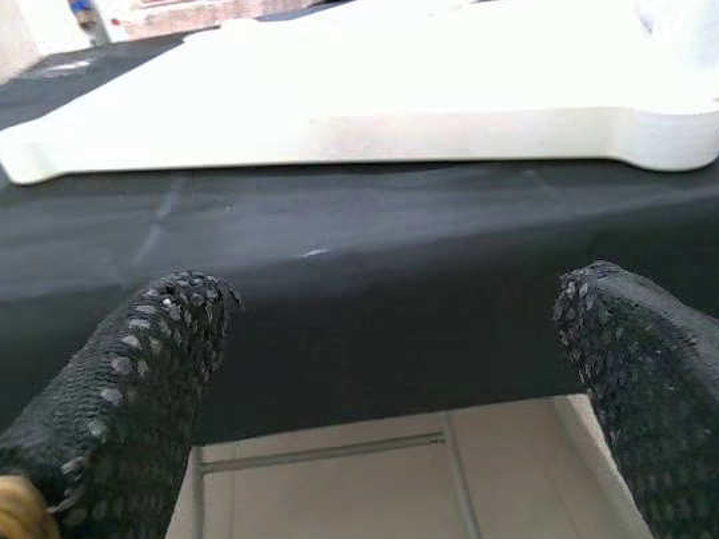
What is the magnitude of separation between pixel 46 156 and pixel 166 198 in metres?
0.136

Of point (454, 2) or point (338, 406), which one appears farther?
point (454, 2)

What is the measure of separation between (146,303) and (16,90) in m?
0.890

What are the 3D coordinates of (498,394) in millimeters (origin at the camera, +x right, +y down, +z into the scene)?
(84, 76, 333)

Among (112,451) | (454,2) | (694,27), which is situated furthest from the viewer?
(454,2)

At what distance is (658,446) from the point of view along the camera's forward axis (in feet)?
0.239

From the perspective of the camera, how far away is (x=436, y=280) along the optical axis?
30.4cm

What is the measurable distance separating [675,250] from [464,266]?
4.43 inches

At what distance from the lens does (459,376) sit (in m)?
0.327

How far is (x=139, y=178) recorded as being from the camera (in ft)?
1.411

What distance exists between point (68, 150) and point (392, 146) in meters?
0.271

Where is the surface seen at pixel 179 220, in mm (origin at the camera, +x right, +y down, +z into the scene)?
(-120, -33, 357)

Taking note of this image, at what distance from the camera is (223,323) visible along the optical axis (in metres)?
0.101

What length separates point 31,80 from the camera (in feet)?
2.699

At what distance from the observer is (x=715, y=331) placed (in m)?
0.072

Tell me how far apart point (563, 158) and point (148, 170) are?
0.317 m

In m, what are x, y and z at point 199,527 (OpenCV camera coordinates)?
(-0.270, 0.436, 0.905)

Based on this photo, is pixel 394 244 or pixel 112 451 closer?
pixel 112 451

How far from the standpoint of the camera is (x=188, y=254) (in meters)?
0.320

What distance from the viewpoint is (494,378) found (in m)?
0.327

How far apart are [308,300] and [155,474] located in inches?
9.35

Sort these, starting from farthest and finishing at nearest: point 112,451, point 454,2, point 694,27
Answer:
point 454,2
point 694,27
point 112,451

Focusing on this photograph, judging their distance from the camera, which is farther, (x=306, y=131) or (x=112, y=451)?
(x=306, y=131)
